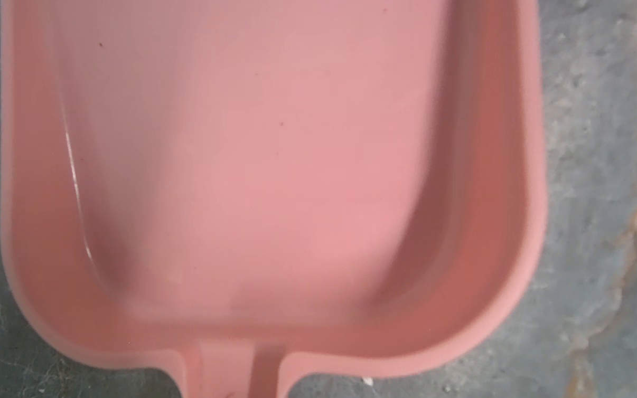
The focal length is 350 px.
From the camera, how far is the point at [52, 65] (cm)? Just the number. 11.1
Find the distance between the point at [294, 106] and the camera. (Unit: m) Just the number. 0.115
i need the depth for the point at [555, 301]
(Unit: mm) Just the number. 121
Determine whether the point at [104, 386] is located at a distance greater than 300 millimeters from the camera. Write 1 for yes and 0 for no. 0
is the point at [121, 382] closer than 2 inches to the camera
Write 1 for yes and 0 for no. 0
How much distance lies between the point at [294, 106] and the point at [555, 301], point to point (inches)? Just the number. 3.8
